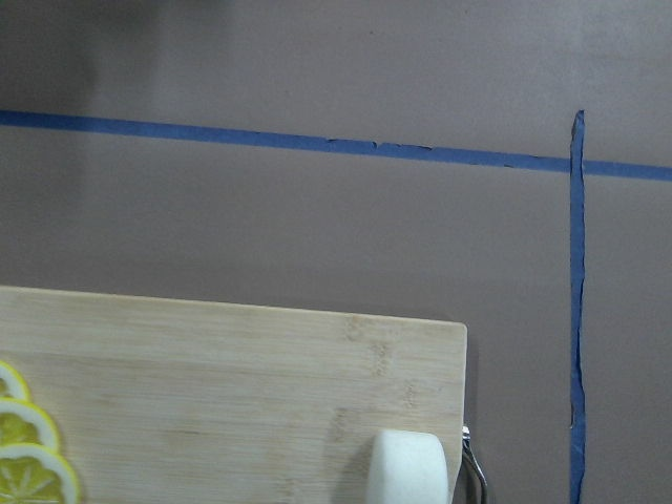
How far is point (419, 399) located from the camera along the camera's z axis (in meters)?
0.283

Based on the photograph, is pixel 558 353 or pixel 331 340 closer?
pixel 331 340

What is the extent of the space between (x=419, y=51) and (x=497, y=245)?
0.460 feet

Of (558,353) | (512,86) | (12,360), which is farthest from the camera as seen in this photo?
(512,86)

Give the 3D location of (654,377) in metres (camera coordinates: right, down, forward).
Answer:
(0.202, 0.078, 0.310)

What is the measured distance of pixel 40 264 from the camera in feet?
0.964

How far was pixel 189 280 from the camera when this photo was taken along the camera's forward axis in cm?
29.8

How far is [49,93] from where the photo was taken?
30.9cm

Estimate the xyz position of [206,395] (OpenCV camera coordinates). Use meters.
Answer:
(-0.073, 0.079, 0.276)

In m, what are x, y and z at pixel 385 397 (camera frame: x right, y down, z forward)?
(0.028, 0.082, 0.282)

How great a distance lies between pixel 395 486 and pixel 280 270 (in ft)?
0.451

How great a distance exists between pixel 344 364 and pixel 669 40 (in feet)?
1.060

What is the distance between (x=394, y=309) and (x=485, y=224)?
0.082 m

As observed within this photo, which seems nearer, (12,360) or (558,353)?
(12,360)

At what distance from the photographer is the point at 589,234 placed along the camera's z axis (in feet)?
1.050

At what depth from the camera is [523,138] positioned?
0.326m

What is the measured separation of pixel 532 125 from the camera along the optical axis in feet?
1.077

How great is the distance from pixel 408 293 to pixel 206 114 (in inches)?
6.80

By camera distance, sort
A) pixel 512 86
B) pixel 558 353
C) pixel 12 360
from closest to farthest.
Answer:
pixel 12 360, pixel 558 353, pixel 512 86

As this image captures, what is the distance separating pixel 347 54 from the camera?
1.071 ft

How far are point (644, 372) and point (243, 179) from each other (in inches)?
11.14

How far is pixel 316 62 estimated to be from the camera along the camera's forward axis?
324 mm
